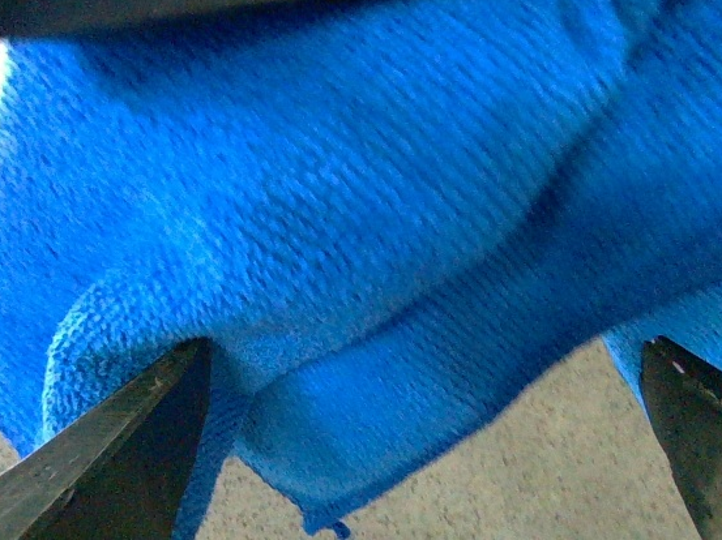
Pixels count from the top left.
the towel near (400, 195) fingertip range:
4.3 centimeters
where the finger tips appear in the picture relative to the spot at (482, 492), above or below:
above
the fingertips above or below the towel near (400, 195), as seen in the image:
below
